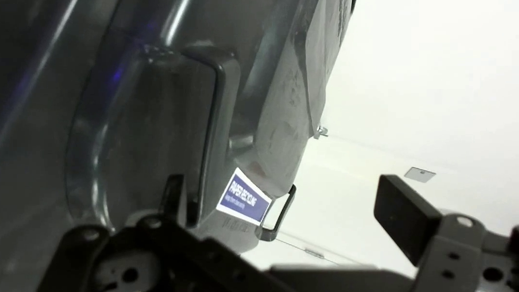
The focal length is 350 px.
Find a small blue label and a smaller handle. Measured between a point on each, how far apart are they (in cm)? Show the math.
Small blue label: at (245, 201), depth ≈ 32.0 cm
Smaller handle: at (266, 234), depth ≈ 45.2 cm
Difference across the image ≈ 7.3 cm
Depth difference = 45.2 − 32.0 = 13.2 cm
Distance = √(difference across the image² + depth difference²) = √(7.3² + 13.2²) = 15.1 cm
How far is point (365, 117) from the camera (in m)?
1.698
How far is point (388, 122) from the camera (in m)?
1.642
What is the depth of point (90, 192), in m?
0.164
